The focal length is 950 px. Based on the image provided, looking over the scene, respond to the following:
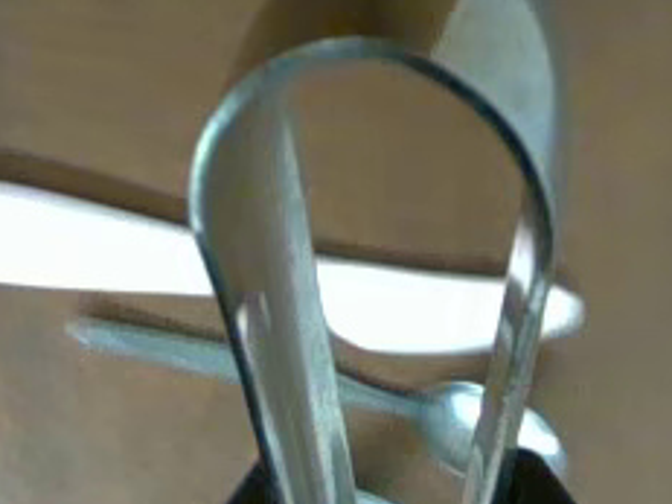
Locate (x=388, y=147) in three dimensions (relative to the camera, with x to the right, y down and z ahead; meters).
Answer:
(0.015, -0.029, 0.255)

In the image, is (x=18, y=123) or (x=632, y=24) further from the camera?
(x=632, y=24)

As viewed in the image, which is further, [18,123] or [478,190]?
[478,190]

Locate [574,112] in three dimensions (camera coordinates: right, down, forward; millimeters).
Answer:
(71, -42, 275)

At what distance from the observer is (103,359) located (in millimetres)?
243

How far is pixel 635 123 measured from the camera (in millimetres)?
286

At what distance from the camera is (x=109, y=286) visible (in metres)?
0.24

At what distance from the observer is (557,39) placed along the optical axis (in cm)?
26.3

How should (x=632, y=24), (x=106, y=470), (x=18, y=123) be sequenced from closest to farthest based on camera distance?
(x=18, y=123)
(x=106, y=470)
(x=632, y=24)

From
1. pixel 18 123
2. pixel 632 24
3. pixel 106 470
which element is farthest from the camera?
pixel 632 24

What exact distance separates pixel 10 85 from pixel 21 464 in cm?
9.3

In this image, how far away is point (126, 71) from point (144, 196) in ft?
0.10

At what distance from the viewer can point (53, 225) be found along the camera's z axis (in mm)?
228

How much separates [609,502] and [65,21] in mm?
235

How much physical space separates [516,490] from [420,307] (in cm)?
19.1

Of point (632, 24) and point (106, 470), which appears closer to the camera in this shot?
point (106, 470)

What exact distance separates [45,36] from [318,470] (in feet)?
0.51

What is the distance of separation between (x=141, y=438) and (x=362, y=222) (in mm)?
80

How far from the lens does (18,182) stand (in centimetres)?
22.3

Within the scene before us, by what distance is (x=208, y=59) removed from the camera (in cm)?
23.0

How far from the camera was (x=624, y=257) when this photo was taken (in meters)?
0.30

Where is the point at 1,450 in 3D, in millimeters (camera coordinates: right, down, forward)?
(-80, 47, 240)

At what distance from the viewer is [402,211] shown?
26.3 cm
